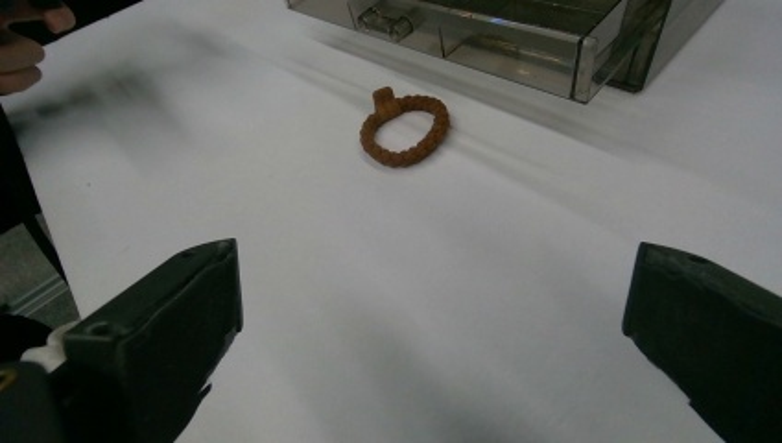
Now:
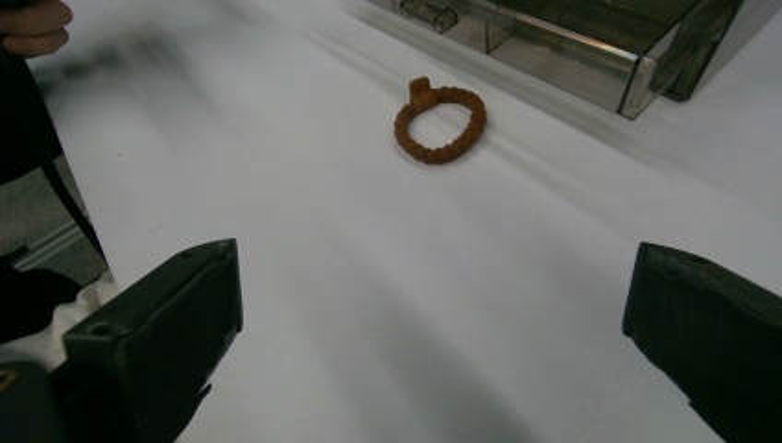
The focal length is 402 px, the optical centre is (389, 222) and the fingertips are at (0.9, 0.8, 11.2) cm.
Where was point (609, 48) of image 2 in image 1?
[553, 33]
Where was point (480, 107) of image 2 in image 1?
[442, 111]
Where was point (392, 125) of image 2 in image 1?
[358, 133]
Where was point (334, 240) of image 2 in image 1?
[303, 248]
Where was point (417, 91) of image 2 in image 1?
[382, 101]
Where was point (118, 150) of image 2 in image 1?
[88, 179]
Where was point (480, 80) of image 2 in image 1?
[441, 87]
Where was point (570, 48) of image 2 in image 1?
[526, 53]
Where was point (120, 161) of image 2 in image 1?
[90, 189]
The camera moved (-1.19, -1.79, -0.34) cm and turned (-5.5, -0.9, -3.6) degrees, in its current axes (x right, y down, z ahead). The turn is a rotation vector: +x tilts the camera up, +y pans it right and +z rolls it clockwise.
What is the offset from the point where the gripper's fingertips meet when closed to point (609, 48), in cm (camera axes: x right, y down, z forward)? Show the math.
In image 1: (553, 33)
Lens distortion: small
Without the rotation = (553, 33) rotated by (5.5, 0.9, 3.6) degrees = (583, -6)
Disparity in y = -6 - 48 = -54 px
Pixels from centre = -6 - 222 = -228 px
Depth = (focal length * move down - pixels from centre * move ahead) / disparity = (402 * (-1.79) - (-228) * (-0.34)) / (-54) = (-719.58 - 77.52) / (-54) = -797.1 / (-54) = 14.8 cm
Right of the camera = (x - centre x) * depth / focal length = (609 - 389) * 14.8 / 402 = 8.1 cm
Down from the camera = (y - centre y) * depth / focal length = (48 - 222) * 14.8 / 402 = -6.4 cm
Offset = (right, down, depth) - fingertips = (8.1, -6.4, 14.8) - (0.9, 0.8, 11.2) = (7.2, -7.2, 3.6) cm
Between the fingers? no
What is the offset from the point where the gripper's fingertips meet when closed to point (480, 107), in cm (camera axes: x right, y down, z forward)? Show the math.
In image 1: (442, 111)
Lens distortion: small
Without the rotation = (442, 111) rotated by (5.5, 0.9, 3.6) degrees = (459, 72)
Disparity in y = 72 - 107 = -35 px
Pixels from centre = 72 - 222 = -150 px
Depth = (focal length * move down - pixels from centre * move ahead) / disparity = (402 * (-1.79) - (-150) * (-0.34)) / (-35) = (-719.58 - 51) / (-35) = -770.58 / (-35) = 22.0 cm
Right of the camera = (x - centre x) * depth / focal length = (480 - 389) * 22.0 / 402 = 5.0 cm
Down from the camera = (y - centre y) * depth / focal length = (107 - 222) * 22.0 / 402 = -6.3 cm
Offset = (right, down, depth) - fingertips = (5.0, -6.3, 22.0) - (0.9, 0.8, 11.2) = (4.1, -7.1, 10.8) cm
Between the fingers? no
